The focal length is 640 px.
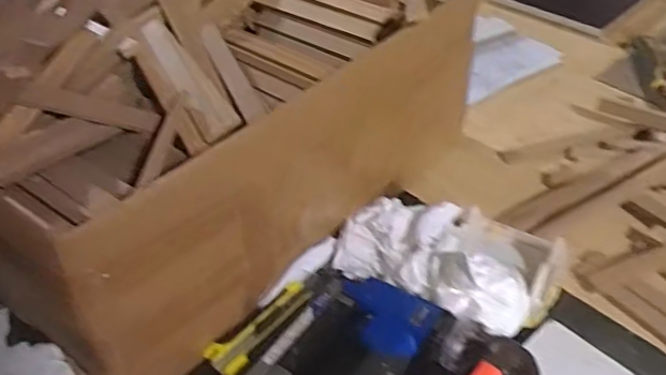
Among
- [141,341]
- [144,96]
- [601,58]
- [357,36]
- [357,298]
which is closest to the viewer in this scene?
[141,341]

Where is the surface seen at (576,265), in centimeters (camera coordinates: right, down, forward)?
(26.4, 8.4, 68.6)

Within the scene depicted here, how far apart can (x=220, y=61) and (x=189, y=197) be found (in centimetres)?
22.9

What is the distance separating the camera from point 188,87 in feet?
2.08

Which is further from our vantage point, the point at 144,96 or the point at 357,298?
the point at 144,96

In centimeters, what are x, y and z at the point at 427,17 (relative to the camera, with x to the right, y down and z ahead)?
(9.5, -17.1, 64.0)

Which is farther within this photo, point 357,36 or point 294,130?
point 357,36

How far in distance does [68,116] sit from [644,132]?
0.70 m

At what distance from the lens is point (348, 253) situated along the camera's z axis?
0.67 m

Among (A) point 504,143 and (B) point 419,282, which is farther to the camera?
(A) point 504,143

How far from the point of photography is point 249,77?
66.1 centimetres

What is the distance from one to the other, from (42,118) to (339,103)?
0.27 metres

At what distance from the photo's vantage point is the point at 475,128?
0.90 metres

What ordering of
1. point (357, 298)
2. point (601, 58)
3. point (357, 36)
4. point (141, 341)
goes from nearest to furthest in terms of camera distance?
point (141, 341), point (357, 298), point (357, 36), point (601, 58)

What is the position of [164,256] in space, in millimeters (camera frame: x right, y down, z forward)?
(-129, 53, 497)

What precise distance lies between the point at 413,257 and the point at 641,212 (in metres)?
0.29

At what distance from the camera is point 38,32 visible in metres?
0.69

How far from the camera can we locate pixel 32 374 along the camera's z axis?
1.46m

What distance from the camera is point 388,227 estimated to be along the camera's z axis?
0.67 metres

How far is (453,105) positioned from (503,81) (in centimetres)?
21.8

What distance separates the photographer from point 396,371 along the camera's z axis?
0.57 metres

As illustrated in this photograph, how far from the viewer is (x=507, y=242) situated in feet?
2.32

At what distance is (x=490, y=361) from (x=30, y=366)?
1234 mm
